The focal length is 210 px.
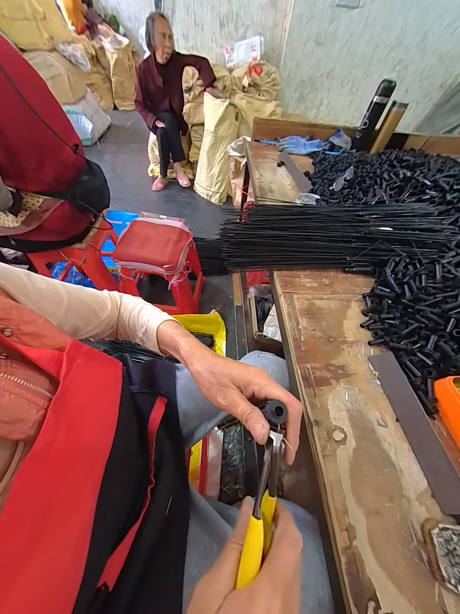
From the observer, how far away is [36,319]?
197mm

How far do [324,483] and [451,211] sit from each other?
33.16 inches

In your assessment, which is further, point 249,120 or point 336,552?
point 249,120

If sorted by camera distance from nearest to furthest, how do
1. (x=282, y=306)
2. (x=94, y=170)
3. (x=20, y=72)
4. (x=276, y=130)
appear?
1. (x=282, y=306)
2. (x=20, y=72)
3. (x=94, y=170)
4. (x=276, y=130)

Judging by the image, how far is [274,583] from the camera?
0.454 feet

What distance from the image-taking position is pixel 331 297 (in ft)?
1.571

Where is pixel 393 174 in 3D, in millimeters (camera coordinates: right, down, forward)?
(592, -479, 749)

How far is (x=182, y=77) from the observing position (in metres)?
1.536

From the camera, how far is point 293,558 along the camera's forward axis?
15.0 cm

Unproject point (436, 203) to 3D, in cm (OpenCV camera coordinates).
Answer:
(67.6, -33.8, 67.7)

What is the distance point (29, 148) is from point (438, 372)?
3.721 ft

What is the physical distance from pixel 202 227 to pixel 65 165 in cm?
108.2

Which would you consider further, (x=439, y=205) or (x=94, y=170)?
(x=94, y=170)

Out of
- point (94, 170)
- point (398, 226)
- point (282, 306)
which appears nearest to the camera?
point (282, 306)

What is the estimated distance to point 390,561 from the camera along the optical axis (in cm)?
25.3

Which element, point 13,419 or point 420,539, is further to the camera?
point 420,539

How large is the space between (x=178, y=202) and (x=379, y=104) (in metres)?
1.488

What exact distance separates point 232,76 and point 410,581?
2436mm

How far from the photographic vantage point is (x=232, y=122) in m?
1.588

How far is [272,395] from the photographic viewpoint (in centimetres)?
19.8

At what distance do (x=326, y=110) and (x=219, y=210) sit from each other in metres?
1.505

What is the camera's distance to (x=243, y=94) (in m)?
1.514

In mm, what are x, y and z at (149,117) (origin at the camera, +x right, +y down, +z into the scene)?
(-656, -1535, 1682)
